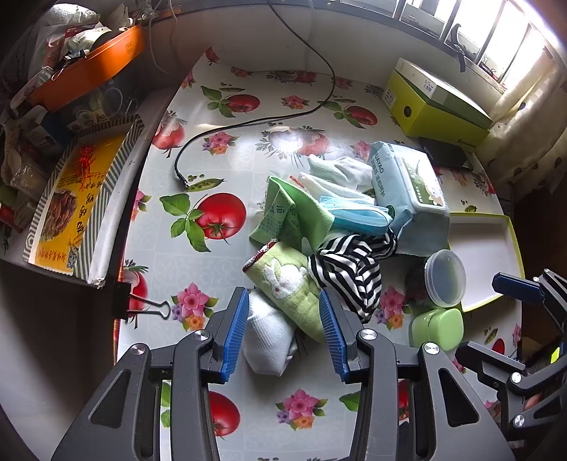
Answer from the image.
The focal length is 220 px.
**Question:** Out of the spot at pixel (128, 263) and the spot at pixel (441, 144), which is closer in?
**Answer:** the spot at pixel (128, 263)

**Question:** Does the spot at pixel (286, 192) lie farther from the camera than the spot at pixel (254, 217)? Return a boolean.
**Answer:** false

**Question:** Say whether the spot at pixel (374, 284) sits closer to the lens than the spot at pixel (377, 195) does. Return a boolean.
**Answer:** true

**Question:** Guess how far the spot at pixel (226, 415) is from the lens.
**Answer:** ~186mm

